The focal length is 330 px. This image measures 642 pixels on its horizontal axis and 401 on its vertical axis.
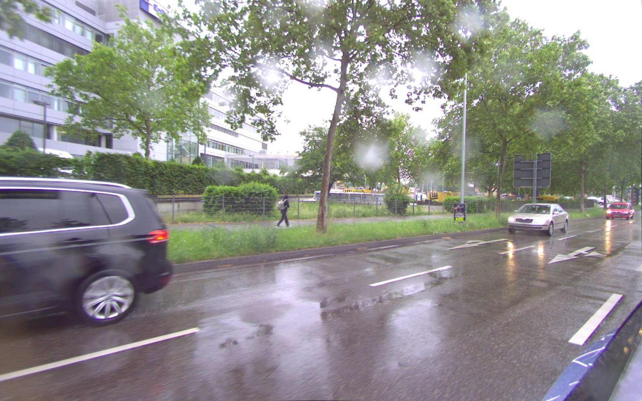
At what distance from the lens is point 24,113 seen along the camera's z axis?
131ft

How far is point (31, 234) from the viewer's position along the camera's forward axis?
11.1 ft

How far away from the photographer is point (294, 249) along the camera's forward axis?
28.7 feet

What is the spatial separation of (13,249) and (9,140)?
16.9 meters

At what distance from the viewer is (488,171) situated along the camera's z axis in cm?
4322

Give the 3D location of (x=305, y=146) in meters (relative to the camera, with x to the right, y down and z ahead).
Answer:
(-1.19, -5.00, 34.61)

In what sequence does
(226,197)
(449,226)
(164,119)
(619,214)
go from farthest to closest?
(619,214), (164,119), (226,197), (449,226)

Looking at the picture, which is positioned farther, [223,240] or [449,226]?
[449,226]

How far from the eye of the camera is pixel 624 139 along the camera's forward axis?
36.6 meters

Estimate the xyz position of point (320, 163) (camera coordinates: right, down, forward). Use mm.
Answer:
(324, -2971, 30857)

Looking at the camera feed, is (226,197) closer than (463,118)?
Yes

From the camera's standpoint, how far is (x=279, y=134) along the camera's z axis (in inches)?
538

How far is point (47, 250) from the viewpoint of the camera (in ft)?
11.5

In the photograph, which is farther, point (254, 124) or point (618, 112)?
point (618, 112)

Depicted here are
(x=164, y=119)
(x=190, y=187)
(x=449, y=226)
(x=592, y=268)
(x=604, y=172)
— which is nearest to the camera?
(x=592, y=268)

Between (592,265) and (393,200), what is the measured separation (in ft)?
66.6

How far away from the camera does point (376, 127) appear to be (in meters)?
15.6

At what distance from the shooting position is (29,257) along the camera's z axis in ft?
11.2

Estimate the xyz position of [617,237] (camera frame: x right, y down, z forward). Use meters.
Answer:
(12.79, 1.67, 14.13)

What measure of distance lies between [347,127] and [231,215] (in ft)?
27.8

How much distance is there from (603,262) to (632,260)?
111 cm

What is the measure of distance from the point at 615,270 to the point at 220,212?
16049mm

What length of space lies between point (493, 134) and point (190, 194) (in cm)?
2109
